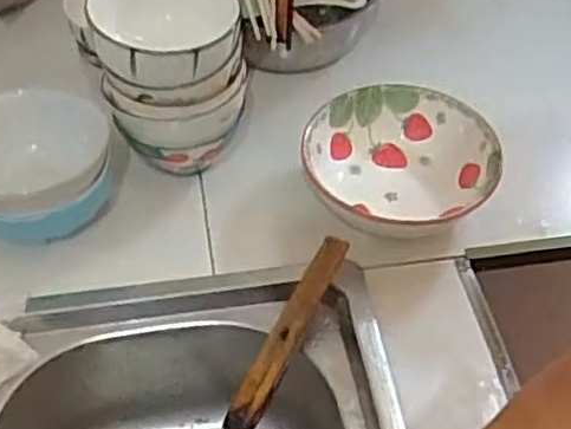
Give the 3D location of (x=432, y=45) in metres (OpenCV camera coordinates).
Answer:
(0.178, -0.206, 0.993)

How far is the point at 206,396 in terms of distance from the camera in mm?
769

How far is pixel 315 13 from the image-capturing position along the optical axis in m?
0.858

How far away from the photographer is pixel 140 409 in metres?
0.766

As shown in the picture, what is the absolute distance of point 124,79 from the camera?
0.664 m

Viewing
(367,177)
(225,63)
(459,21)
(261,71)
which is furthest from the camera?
(459,21)

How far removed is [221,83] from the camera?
686mm

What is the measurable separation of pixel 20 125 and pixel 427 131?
1.239 ft

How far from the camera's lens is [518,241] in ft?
2.394

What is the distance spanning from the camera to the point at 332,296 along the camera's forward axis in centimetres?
68.7

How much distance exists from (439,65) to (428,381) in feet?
1.563

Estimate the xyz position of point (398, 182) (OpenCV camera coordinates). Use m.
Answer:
(0.106, -0.030, 0.760)

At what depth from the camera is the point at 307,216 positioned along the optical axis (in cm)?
71.3

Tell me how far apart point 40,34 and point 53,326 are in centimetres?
41.2

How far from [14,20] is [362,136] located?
0.438 meters

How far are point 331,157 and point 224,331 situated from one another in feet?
0.638

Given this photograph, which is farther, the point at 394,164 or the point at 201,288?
the point at 394,164

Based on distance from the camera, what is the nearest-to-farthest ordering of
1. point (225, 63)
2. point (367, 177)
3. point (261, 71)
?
point (225, 63) < point (367, 177) < point (261, 71)

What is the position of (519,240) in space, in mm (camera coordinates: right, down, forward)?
(209, 23, 732)

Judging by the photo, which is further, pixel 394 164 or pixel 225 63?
pixel 394 164

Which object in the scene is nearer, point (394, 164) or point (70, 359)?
point (70, 359)

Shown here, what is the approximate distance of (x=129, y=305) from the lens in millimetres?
680

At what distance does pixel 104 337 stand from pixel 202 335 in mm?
84
